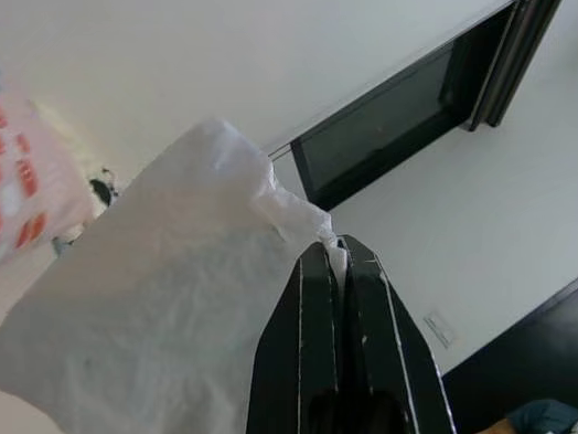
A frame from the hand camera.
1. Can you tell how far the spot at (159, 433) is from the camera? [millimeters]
The spot at (159, 433) is at a depth of 114 mm.
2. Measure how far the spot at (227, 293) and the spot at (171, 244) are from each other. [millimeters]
The real-world distance between the spot at (227, 293) and the spot at (171, 244) is approximately 26 mm.
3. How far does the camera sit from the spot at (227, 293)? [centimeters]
In this image, the depth of the spot at (227, 293) is roughly 13 cm.
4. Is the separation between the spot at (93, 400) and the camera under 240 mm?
yes
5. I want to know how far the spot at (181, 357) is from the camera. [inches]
The spot at (181, 357) appears at a camera distance of 5 in.
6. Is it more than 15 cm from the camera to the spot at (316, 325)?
no
